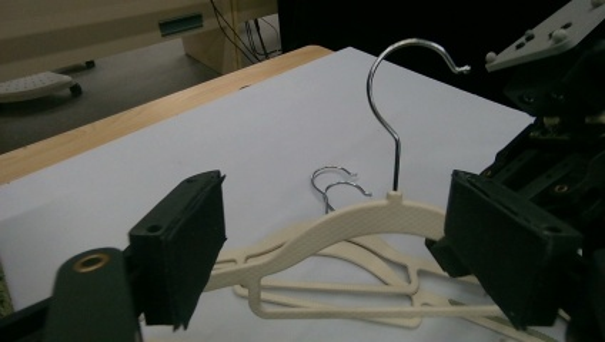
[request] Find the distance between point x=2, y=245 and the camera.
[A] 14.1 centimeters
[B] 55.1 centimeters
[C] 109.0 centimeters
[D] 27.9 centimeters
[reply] D
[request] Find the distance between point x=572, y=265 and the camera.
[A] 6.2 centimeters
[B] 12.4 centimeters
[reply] A
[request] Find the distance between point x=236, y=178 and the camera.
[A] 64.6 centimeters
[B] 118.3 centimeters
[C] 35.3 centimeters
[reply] C
